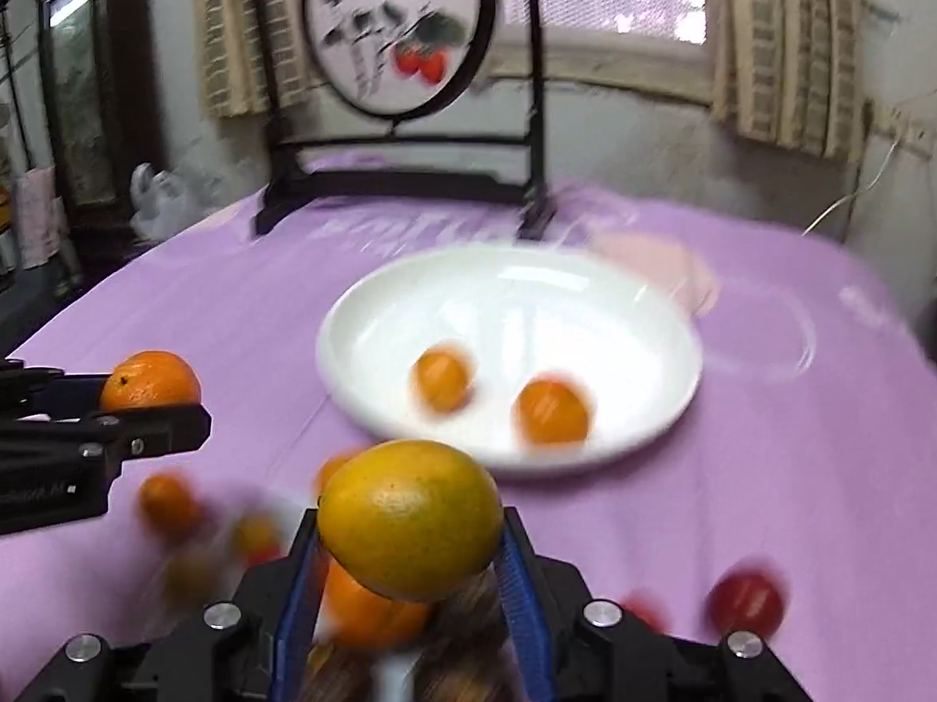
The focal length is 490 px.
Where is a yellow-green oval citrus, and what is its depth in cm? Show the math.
Location: (410, 517)
Edge pixels: (318, 521), (502, 521)
Apparent size = 502 - 318 = 184 px
True size ≈ 4.1 cm
Distance from the camera = focal length × true size / apparent size = 490 × 4.1 / 184 = 10.9 cm
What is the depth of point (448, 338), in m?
0.36
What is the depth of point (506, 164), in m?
1.07
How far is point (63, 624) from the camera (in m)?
0.20
